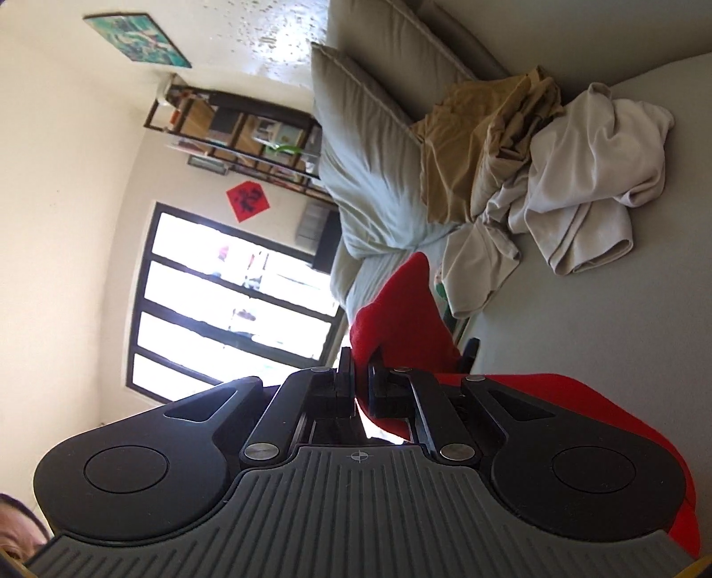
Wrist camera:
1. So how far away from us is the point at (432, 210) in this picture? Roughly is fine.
Approximately 0.5 m
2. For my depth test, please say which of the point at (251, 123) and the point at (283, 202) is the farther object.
The point at (283, 202)
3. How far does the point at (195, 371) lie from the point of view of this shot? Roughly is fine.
Approximately 3.2 m
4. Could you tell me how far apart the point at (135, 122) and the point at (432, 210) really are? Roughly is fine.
Approximately 3.3 m
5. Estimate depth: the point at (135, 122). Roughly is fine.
Approximately 2.3 m
